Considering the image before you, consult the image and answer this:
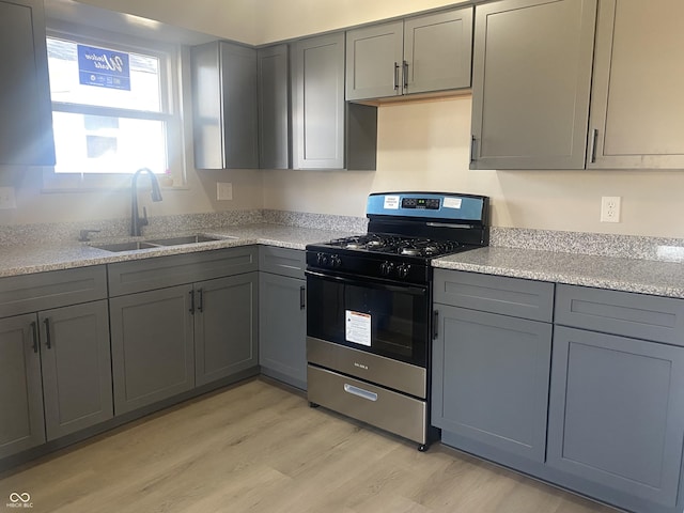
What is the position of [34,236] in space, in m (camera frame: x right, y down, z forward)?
(-1.64, -0.11, 2.92)

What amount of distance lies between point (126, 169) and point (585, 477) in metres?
2.92

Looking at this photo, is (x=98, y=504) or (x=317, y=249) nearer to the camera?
(x=98, y=504)

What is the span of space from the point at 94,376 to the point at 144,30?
196cm

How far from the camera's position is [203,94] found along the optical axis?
3502 mm

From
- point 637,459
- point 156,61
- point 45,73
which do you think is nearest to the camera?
point 637,459

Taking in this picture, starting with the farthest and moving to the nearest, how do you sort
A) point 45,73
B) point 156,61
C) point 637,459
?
point 156,61 > point 45,73 > point 637,459

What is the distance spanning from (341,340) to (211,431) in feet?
2.62

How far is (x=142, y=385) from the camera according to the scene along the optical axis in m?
2.80

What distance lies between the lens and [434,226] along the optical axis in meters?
3.00

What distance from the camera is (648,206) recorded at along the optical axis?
95.5 inches

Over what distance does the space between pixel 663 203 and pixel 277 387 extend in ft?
7.40

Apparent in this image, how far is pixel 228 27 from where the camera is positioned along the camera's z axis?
3412 millimetres

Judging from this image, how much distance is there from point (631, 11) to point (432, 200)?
1.27 metres

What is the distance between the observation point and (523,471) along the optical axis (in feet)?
7.85

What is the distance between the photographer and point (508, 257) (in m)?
2.54

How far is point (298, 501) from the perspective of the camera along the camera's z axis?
2189mm

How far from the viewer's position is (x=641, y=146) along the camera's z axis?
216 cm

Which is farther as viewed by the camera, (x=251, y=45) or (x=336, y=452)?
(x=251, y=45)

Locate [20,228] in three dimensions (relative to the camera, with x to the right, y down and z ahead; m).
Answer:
(-1.68, -0.15, 2.86)

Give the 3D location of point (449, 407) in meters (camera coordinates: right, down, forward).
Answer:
(0.49, 0.70, 2.52)

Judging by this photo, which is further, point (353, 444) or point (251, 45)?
point (251, 45)

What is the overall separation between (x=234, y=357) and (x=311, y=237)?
2.78 ft
